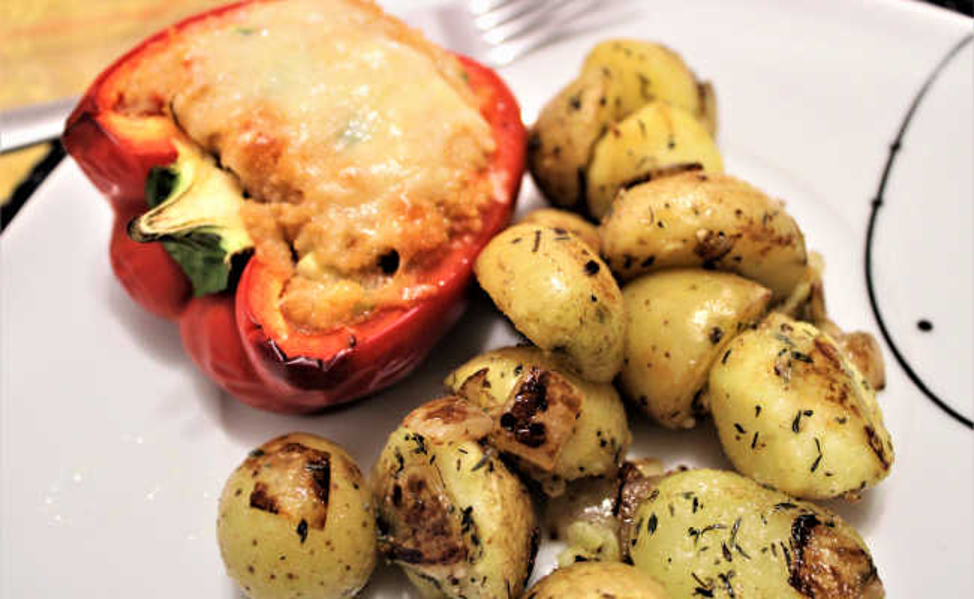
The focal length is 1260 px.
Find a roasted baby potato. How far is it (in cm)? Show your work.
Location: (705, 231)
Edge pixels: (604, 219), (803, 244)
Size in the image = sqrt((803 - 604)**2 + (244 - 219)**2) = 201 px
Physical size ~ 4.2 cm
Depth = focal length * physical size / size in the image = 1260 * 4.2 / 201 = 26.3 cm
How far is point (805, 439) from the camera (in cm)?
24.2
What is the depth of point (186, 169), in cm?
27.8
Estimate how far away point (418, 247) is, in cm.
26.8
